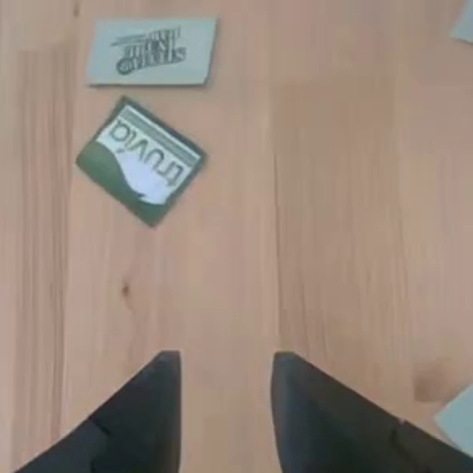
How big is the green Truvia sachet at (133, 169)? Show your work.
Real span ≈ 3.9 cm
Edges: (112, 197), (167, 127)
Span in the image = √((167 − 112)² + (197 − 127)²) = 89 px
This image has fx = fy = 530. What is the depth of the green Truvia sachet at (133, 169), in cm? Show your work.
Depth = focal length × real span ÷ span in the image = 530 × 3.9 ÷ 89 = 23.2 cm
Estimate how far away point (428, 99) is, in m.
0.200
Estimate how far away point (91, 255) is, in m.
0.236
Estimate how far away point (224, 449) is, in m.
0.203
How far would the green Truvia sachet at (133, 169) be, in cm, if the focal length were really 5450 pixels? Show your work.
Depth = focal length × real span ÷ span in the image = 5450 × 3.9 ÷ 89 = 238.8 cm
